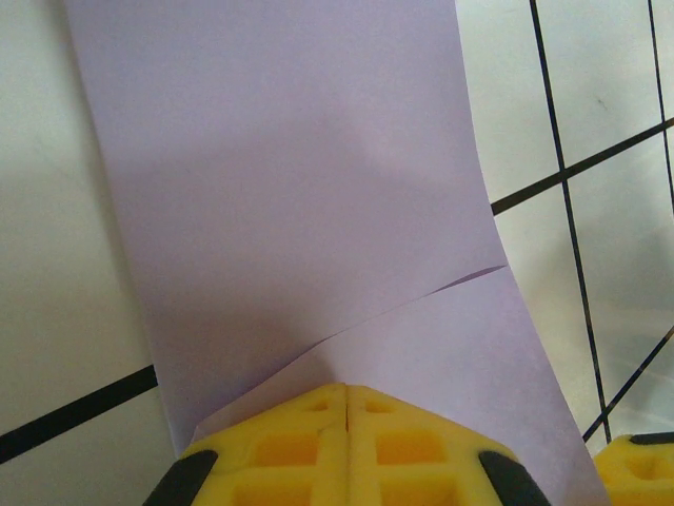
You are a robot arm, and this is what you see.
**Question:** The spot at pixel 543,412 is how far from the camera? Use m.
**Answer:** That's 0.143 meters.

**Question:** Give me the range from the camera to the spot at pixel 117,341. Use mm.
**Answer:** Depth: 71 millimeters.

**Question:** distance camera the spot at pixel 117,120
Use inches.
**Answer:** That's 2.8 inches.

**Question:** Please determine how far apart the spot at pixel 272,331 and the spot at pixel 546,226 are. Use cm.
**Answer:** Close to 10.7 centimeters.

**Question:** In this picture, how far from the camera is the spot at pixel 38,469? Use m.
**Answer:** The camera is 0.065 meters from the spot at pixel 38,469.

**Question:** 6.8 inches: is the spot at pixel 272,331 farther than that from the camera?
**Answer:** no

